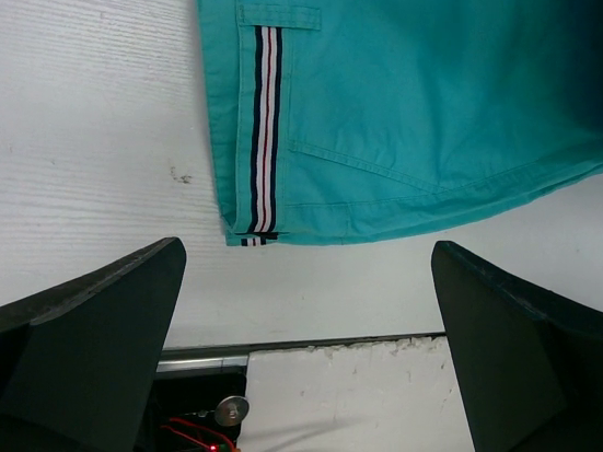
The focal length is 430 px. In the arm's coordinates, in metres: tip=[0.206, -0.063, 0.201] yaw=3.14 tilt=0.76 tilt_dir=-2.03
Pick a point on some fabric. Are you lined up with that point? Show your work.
Fabric: at (409, 84)
Going straight down, the gripper lands at: (221, 171)
Offset right in the picture: about 0.148 m
Offset up in the picture: about 0.062 m
Picture right, in the arm's axes = (cos(yaw), sin(yaw)) = (cos(3.14), sin(3.14)) = (-1.000, 0.002)
Picture up, in the arm's axes = (-sin(yaw), cos(yaw)) = (-0.002, -1.000)
Move = offset right * picture right + offset up * picture up = 0.148 * (-1.000, 0.002) + 0.062 * (-0.002, -1.000) = (-0.148, -0.062) m
Target = tip + move = (0.206, -0.063) + (-0.148, -0.062) = (0.058, -0.125) m
Distance to move = sqrt((-0.148)^2 + (-0.062)^2) = 0.160 m
Lined up (within 0.02 m)? 0.160 >= 0.02, so no
